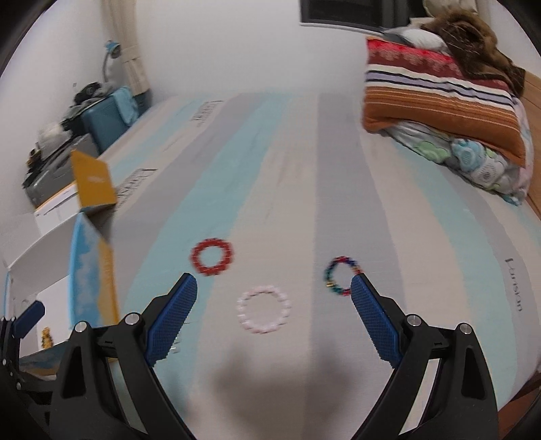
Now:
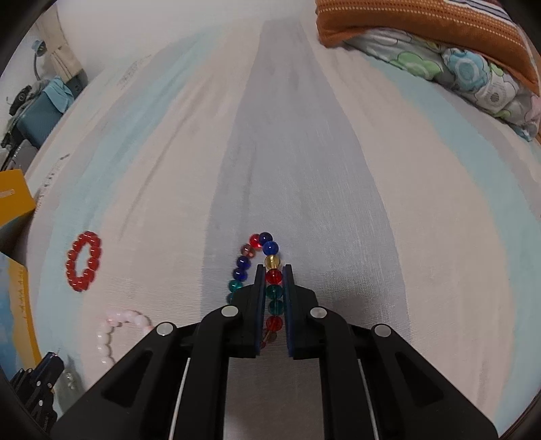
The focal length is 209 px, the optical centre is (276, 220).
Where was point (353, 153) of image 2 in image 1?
[382, 222]
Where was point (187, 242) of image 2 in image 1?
[302, 254]
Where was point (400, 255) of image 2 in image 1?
[401, 271]
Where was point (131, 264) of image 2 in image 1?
[263, 262]
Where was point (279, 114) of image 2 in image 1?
[343, 192]
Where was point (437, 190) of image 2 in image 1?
[424, 243]
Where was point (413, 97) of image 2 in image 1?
[422, 182]
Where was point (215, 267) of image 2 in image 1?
[319, 267]
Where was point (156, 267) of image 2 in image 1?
[283, 265]
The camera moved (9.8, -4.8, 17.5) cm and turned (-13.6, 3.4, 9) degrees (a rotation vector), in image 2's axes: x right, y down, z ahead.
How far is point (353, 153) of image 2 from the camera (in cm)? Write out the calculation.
Match in image 1: (382, 222)
Lens distortion: too large to triangulate
Estimated depth ≈ 20.0 cm
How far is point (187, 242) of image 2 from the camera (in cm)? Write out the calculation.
Match in image 1: (302, 254)
Lens distortion: too large to triangulate
Estimated depth ≈ 16.1 cm
